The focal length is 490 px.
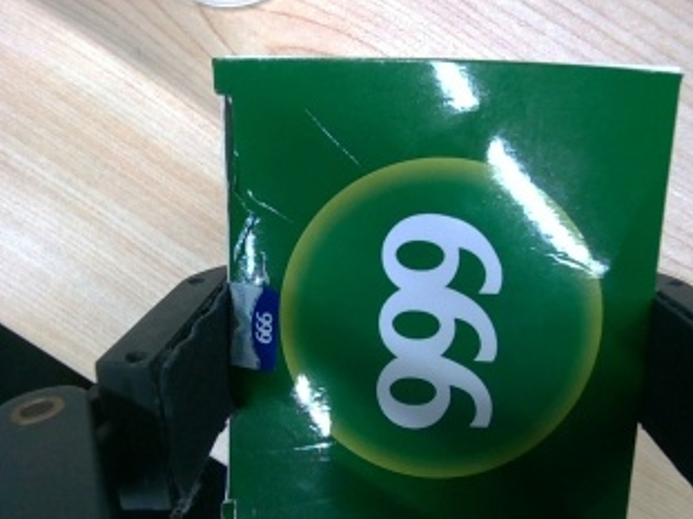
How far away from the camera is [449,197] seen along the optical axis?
0.260 ft

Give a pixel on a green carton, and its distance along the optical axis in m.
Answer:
(444,306), 0.082 m

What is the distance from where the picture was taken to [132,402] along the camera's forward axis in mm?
66

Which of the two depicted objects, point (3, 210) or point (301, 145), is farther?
point (3, 210)

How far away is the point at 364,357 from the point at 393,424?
1.4 cm

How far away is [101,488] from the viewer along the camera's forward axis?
53 mm

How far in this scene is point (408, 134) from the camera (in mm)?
78

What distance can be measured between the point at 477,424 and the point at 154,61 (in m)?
0.149

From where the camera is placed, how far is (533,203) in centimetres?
7.8

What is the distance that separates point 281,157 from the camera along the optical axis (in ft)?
0.267

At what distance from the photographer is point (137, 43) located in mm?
162

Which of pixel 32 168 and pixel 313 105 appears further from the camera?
pixel 32 168

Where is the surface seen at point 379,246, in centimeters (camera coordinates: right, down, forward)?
(0.6, -0.2, 8.2)

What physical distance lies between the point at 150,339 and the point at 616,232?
0.075m

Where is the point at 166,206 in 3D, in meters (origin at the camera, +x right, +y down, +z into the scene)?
(-0.060, -0.018, 0.168)

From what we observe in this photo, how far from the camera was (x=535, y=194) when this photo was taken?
0.255 feet
